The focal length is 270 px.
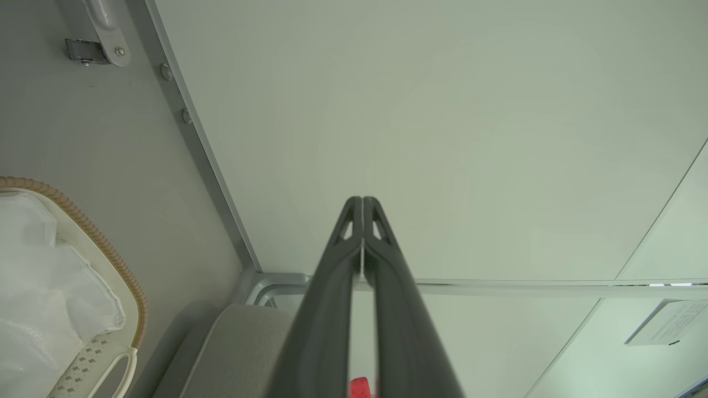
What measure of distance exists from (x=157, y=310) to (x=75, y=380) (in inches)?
9.72

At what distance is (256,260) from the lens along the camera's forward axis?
887mm

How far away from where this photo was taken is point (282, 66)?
0.544m

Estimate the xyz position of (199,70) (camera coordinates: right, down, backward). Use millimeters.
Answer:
(-330, -254, -562)

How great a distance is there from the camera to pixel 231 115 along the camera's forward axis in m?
0.615

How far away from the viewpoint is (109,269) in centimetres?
36.0

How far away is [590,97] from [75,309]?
938 millimetres

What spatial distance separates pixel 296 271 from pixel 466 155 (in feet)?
2.103

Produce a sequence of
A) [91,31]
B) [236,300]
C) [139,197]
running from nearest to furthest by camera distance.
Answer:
[91,31]
[139,197]
[236,300]

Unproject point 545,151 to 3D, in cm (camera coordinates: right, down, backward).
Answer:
(41.0, -8.1, -57.3)

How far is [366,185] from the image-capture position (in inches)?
27.06

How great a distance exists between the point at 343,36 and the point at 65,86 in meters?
0.479

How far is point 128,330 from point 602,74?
90.7 centimetres

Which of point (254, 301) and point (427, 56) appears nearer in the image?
point (427, 56)

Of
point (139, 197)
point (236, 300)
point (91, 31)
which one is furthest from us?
point (236, 300)

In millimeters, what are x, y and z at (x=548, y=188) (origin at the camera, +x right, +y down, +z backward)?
(456, -1, -623)

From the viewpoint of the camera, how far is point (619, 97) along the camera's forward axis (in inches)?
19.22

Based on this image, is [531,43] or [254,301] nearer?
[531,43]

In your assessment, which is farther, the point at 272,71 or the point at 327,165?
the point at 327,165

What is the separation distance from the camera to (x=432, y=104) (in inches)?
21.89

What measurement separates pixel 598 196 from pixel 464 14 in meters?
0.523

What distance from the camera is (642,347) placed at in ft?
2.994

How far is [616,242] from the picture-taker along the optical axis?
0.695 m
